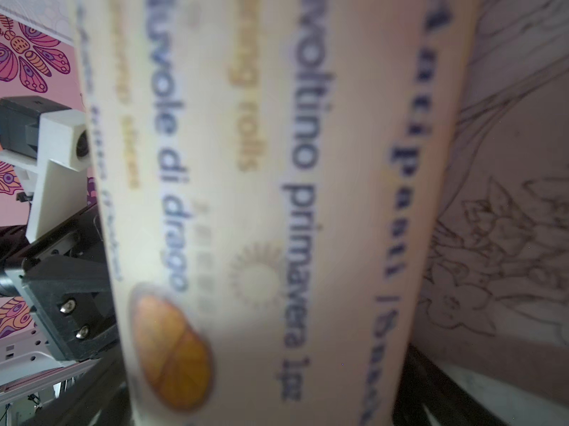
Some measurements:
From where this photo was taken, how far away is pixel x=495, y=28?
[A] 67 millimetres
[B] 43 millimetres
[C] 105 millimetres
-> A
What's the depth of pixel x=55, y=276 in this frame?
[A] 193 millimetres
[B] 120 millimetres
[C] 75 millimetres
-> B
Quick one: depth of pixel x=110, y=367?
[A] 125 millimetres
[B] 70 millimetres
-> B
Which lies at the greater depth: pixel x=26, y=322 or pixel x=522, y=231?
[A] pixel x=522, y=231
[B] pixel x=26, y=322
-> B
